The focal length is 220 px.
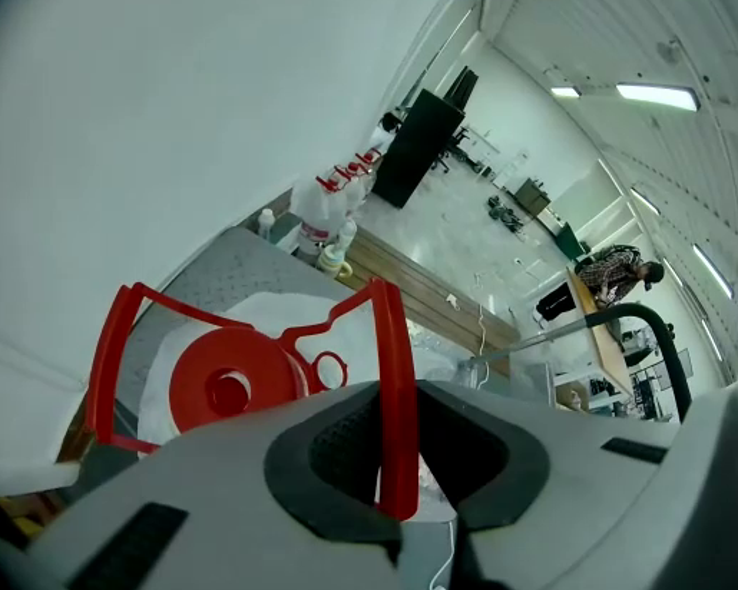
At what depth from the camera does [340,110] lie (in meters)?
0.871

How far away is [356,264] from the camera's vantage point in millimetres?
1362

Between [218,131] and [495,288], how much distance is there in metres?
2.497

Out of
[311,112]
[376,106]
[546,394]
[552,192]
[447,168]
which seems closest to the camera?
[546,394]

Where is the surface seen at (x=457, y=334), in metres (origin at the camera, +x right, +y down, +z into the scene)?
(0.608, 0.281, 1.416)

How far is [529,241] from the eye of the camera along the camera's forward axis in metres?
3.695

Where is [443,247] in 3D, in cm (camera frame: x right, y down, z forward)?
(75.7, -49.0, 209.3)

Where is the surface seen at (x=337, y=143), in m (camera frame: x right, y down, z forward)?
(-0.204, -0.874, 1.102)

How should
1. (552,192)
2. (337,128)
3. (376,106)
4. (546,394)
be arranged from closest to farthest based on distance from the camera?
(546,394)
(337,128)
(376,106)
(552,192)

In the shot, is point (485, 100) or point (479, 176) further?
point (479, 176)

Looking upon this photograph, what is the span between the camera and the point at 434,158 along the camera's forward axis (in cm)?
158.9

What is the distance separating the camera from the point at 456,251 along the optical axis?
2.163 m

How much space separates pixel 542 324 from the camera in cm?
222.3

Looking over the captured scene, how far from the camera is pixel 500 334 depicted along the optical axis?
1.616m

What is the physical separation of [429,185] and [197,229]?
2.928m

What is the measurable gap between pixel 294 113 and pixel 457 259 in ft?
6.283

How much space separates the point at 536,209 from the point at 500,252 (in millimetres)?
3658

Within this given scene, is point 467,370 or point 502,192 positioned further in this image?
point 502,192

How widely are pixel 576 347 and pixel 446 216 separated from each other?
2.582 meters

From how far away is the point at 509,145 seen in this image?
3872mm

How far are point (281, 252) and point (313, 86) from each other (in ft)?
2.044

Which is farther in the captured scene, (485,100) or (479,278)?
(485,100)

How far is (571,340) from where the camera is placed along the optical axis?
2.220m
